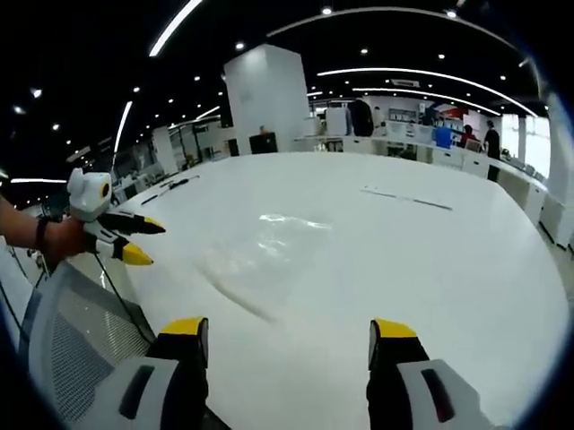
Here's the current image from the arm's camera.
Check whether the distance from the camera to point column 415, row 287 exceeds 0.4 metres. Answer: nope
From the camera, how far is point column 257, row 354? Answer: 0.165 metres
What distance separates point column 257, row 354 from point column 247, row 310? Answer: 0.065 metres
